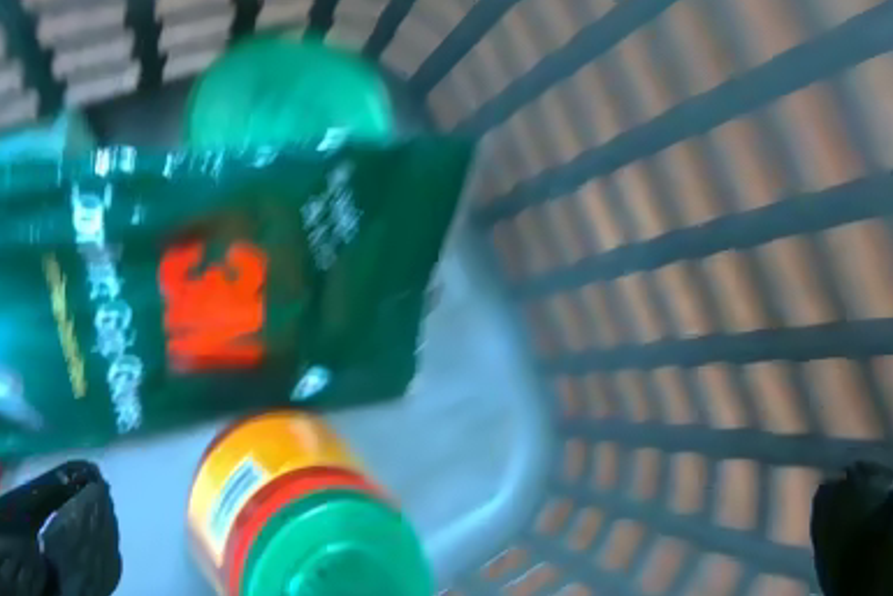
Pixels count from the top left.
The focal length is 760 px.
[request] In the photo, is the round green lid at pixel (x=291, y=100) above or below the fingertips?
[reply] above
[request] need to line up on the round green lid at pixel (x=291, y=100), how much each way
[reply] left 5.9 centimetres, then up 0.5 centimetres
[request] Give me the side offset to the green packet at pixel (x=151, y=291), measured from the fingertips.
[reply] left 9.5 centimetres
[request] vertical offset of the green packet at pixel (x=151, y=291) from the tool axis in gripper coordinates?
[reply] down 3.9 centimetres
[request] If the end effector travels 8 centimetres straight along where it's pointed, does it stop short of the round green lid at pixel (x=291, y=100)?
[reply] yep
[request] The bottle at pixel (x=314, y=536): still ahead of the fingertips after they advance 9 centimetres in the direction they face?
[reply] nope
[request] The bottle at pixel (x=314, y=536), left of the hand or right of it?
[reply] left
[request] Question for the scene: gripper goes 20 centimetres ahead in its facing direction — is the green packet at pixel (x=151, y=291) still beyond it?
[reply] nope
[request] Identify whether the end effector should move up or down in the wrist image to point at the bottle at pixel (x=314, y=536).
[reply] down
